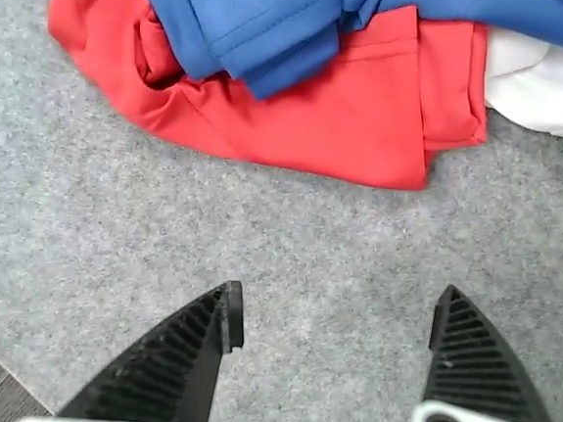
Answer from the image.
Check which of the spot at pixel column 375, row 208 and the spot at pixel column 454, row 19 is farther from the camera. the spot at pixel column 375, row 208
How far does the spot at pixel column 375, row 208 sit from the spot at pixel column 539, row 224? about 79 mm
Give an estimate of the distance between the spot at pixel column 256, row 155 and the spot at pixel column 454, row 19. about 100 mm
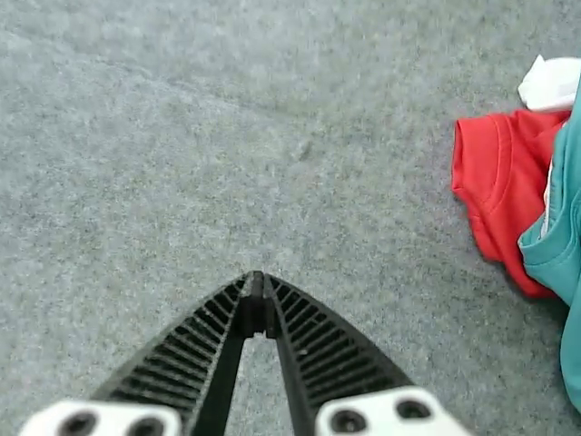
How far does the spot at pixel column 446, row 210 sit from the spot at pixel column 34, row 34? about 348 mm
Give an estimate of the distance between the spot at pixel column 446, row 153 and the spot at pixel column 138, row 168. about 220 mm
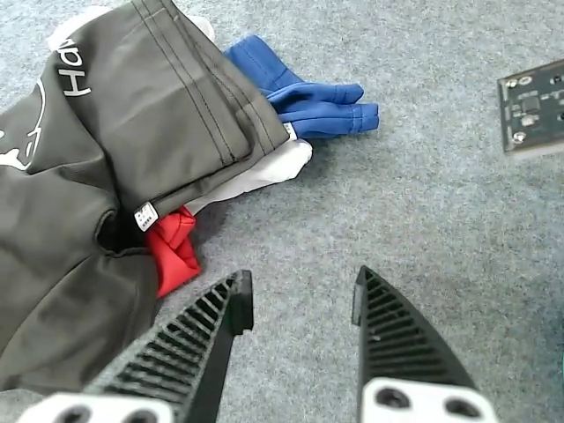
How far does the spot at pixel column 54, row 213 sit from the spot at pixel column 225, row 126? about 105 mm
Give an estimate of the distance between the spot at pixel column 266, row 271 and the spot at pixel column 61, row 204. about 129 mm
